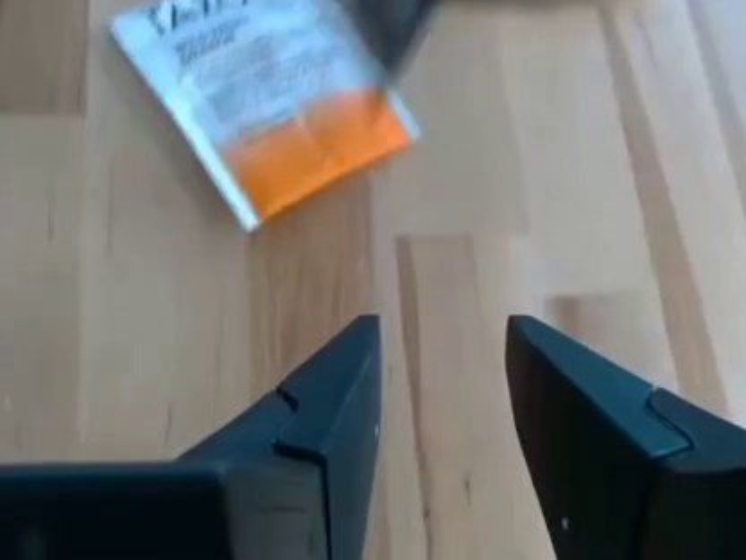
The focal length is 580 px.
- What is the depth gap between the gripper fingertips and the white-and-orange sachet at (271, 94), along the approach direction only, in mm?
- 85 mm ahead.
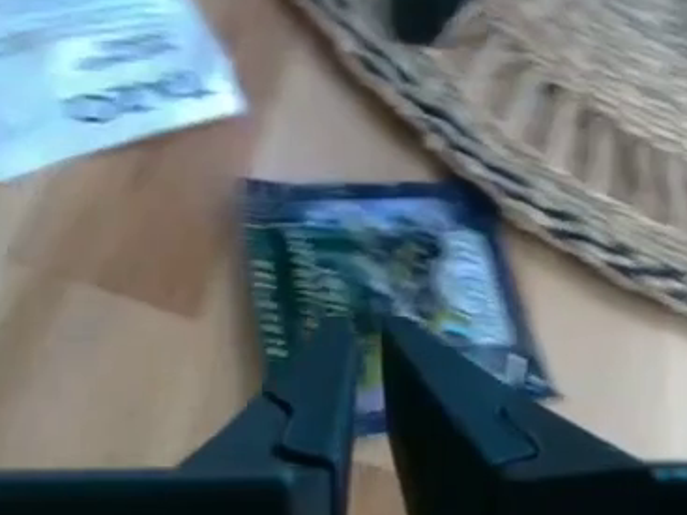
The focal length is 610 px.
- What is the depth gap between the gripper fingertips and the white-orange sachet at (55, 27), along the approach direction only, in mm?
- 66 mm ahead.
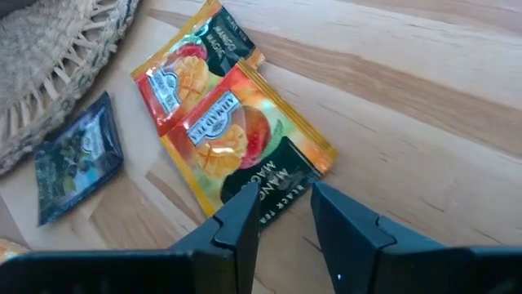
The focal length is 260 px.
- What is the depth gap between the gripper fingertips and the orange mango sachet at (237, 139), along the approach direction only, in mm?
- 29 mm ahead.
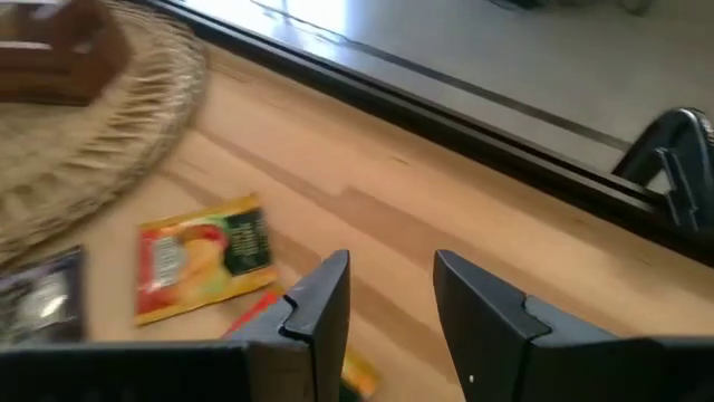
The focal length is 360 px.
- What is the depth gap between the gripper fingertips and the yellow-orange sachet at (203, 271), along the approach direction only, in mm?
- 84 mm ahead.
